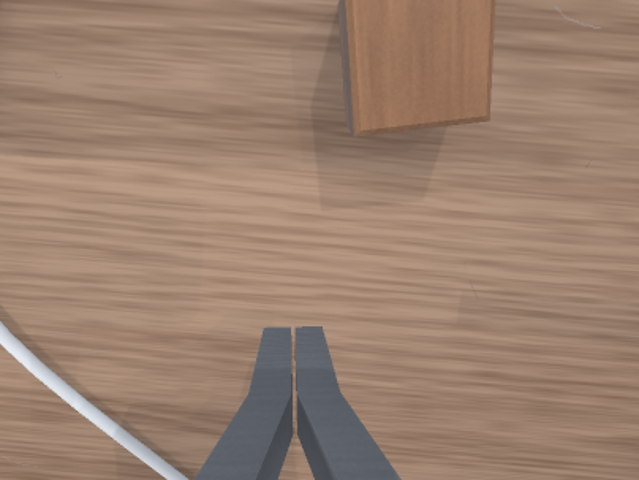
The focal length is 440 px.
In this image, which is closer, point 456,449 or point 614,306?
point 614,306

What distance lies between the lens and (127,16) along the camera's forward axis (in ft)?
0.420

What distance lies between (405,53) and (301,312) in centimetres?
9.5

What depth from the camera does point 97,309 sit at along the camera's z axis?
160 millimetres

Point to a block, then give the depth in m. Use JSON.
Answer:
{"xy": [418, 49], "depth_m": 0.102}

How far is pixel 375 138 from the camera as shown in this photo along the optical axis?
5.55 inches

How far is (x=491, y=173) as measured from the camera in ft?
0.477

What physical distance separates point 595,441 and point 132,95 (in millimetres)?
221

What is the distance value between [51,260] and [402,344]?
0.440ft

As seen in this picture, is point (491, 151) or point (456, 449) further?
point (456, 449)

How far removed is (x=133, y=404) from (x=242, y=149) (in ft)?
0.383

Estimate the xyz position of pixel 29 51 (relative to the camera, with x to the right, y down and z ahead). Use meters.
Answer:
(-0.088, -0.057, 0.130)

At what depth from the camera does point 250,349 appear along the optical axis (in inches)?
6.58

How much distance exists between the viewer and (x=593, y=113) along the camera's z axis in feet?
0.459

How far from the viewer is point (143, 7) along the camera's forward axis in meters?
0.127

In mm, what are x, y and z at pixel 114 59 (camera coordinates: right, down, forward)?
(-62, -55, 132)

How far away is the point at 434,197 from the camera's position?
0.148m
